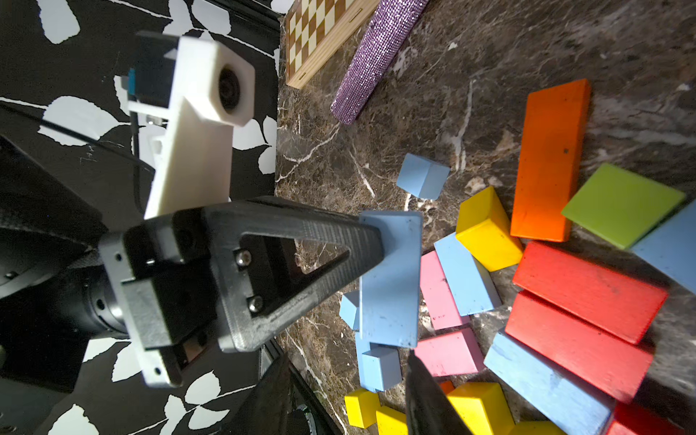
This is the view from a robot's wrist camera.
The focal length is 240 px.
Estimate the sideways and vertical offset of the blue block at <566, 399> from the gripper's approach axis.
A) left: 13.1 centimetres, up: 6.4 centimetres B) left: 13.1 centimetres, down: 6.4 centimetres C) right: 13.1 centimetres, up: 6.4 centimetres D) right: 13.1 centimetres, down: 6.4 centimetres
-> D
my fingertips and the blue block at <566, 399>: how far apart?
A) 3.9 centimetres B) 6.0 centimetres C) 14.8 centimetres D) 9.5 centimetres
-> C
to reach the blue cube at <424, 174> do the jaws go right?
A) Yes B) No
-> A
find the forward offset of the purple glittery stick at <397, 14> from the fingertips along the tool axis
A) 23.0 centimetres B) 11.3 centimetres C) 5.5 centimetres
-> A
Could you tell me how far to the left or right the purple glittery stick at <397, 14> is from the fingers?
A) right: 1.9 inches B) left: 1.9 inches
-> A
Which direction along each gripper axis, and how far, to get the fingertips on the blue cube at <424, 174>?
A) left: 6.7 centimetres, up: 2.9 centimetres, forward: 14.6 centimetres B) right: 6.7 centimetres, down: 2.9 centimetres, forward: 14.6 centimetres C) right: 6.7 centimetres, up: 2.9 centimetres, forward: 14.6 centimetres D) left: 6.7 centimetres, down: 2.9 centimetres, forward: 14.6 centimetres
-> C
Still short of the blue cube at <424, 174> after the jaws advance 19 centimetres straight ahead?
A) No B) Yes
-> A
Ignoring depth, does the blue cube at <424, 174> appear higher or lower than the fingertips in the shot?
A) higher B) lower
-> A
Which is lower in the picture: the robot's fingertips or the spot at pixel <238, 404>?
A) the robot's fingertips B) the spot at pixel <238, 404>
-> B
